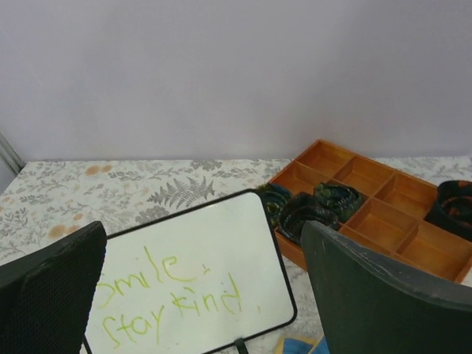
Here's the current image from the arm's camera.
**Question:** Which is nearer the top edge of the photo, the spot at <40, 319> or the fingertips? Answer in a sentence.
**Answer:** The fingertips are closer to the top edge than the spot at <40, 319>.

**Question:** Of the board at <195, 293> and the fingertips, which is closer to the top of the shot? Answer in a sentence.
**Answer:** The fingertips are closer to the top edge than the board at <195, 293>.

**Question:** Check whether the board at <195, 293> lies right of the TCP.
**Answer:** no

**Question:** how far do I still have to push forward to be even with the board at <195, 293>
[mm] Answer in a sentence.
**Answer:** Depth-wise, along the approach, the board at <195, 293> lies in front of the fingers by 109 mm.

